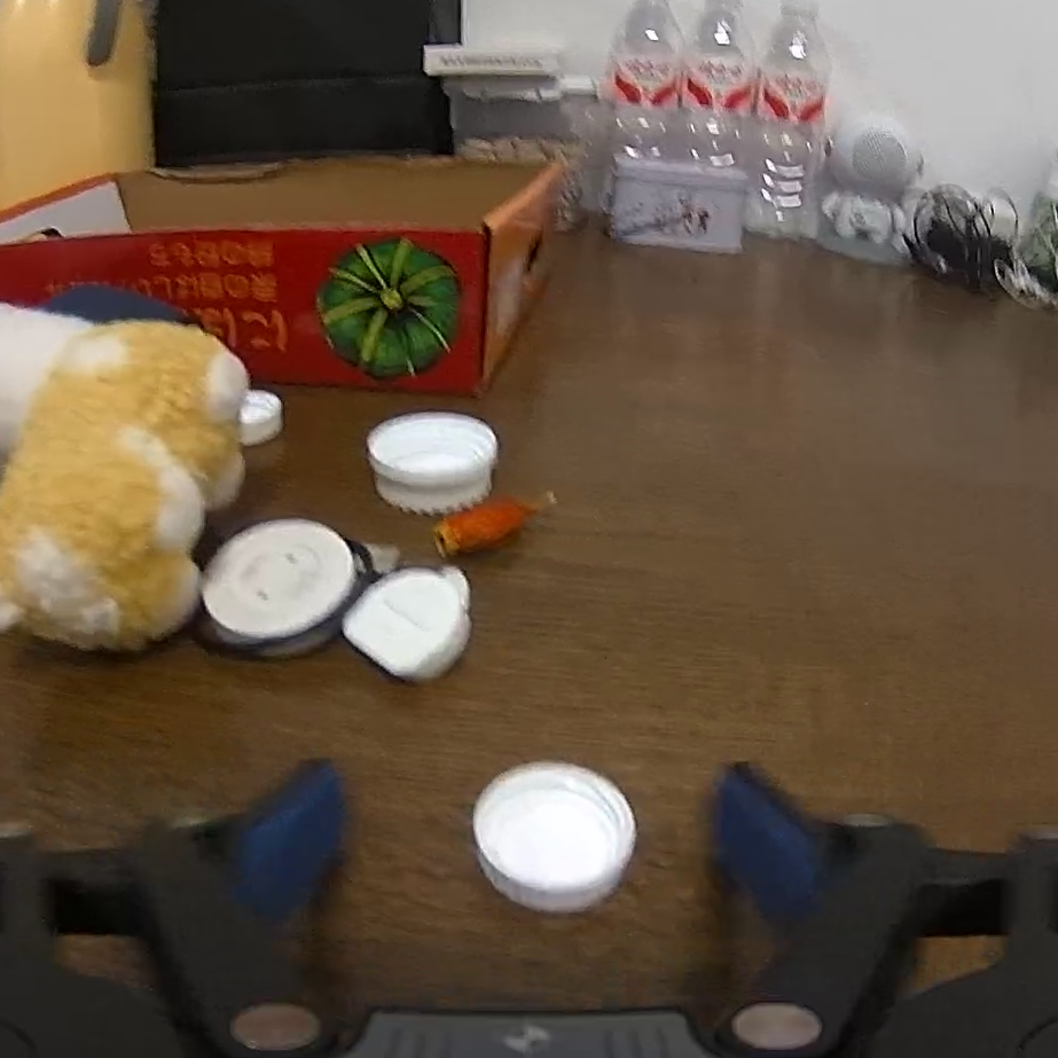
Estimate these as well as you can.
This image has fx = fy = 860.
Before the grasp: does the white round cap seen at column 557, row 831 fit within a 49 millimeters grip aperture?
1. No
2. Yes
Answer:
2. Yes
What's farther from the viewpoint: the white round cap seen at column 557, row 831 or the red cardboard box?
1. the red cardboard box
2. the white round cap
Answer:
1. the red cardboard box
How long would a straight line from the white round cap seen at column 557, row 831 to the red cardboard box seen at column 371, row 273 be?
1. 130 millimeters
2. 240 millimeters
Answer:
2. 240 millimeters
